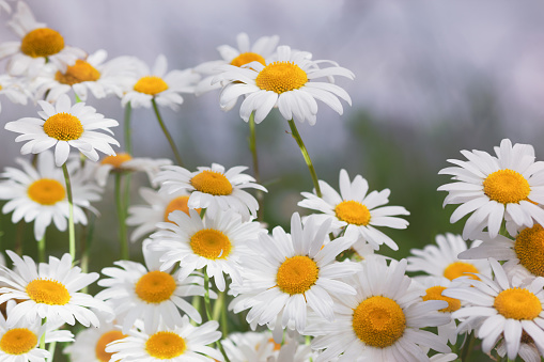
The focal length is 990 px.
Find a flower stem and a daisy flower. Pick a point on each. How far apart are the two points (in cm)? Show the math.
Flower stem: at (70, 214), depth ≈ 43.9 cm
Daisy flower: at (282, 87), depth ≈ 42.0 cm
Difference across the image ≈ 10.9 cm
Depth difference = 43.9 − 42.0 = 1.9 cm
Distance = √(difference across the image² + depth difference²) = √(10.9² + 1.9²) = 11.1 cm
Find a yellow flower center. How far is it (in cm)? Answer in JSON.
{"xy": [378, 321], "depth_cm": 39.9}
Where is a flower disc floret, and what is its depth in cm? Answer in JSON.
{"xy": [517, 304], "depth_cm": 37.3}
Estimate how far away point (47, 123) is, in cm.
42.9
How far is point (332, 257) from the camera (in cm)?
40.4
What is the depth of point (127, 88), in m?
0.52
